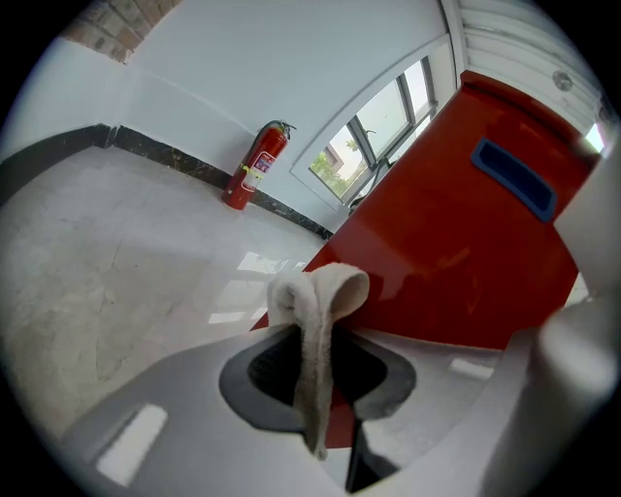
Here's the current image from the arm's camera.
Please verify whether the lens is less than 65 centimetres from the spot at (332, 224). -> no
Of the spot at (232, 293) and the spot at (308, 320), is the latter farther from the camera? -> no
Find the distance between the spot at (242, 294) and the camera. Use centimetres. Answer in a sentence. -> The spot at (242, 294) sits about 33.4 centimetres away.
Depth comparison between the spot at (258, 305) and the spot at (270, 204): which is farther? Answer in a sentence. -> The spot at (270, 204) is further.
Could you work out the distance between the spot at (332, 224) and the spot at (242, 294) in centimetres? Tell me briefly. -> About 124.9 centimetres apart.
Checking: how far is the spot at (398, 303) from my camera right now in centimetres? Tell me briefly. -> About 9.0 centimetres from the camera.
